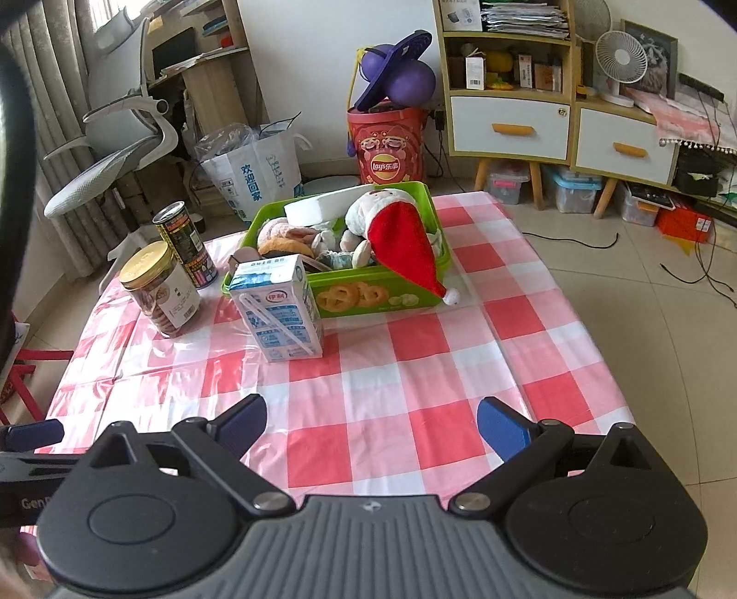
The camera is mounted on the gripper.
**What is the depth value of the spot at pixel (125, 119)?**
The depth is 864 millimeters.

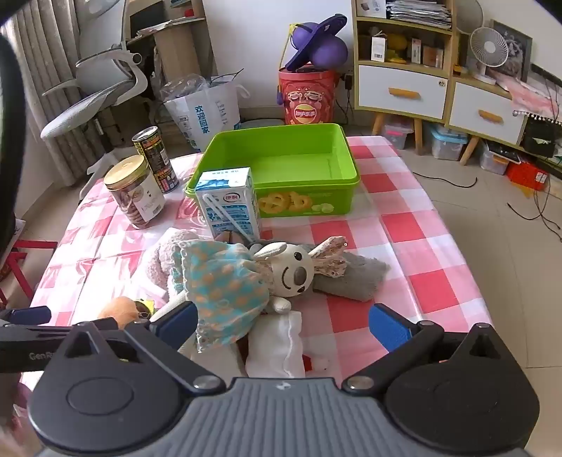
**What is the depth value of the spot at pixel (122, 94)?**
The depth is 900 millimeters.

